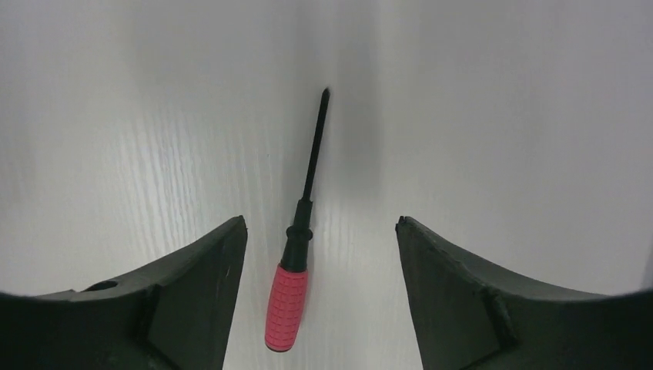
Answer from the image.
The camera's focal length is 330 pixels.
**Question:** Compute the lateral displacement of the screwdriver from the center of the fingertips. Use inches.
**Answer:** 0.9 in to the left

